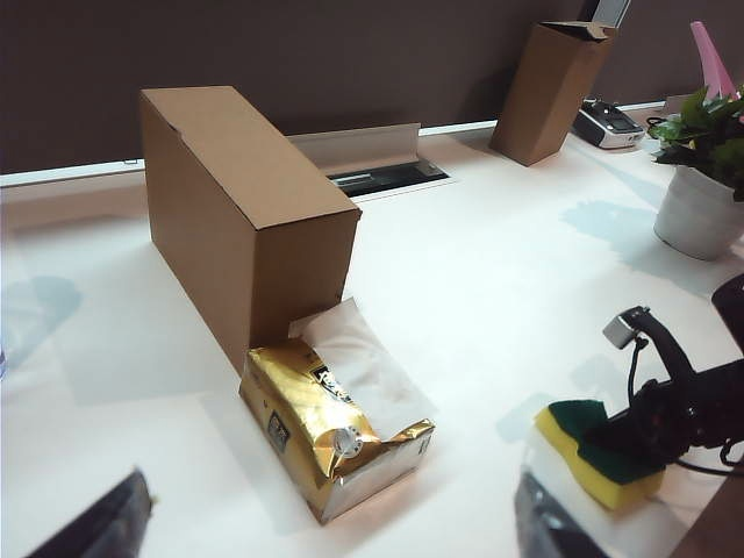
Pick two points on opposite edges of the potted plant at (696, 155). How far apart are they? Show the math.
Physical size ≈ 26.2 cm
Edge pixels: (696, 92), (696, 257)
Size in pixels = 257 - 92 = 165 px
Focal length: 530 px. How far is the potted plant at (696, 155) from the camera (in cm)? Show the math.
Depth = focal length * physical size / size in pixels = 530 * 26.2 / 165 = 84.2 cm
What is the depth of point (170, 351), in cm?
48.1
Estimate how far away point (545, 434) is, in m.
0.506
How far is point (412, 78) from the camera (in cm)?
89.4
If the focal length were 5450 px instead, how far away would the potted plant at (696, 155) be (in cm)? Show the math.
Depth = focal length * physical size / size in pixels = 5450 * 26.2 / 165 = 865.4 cm
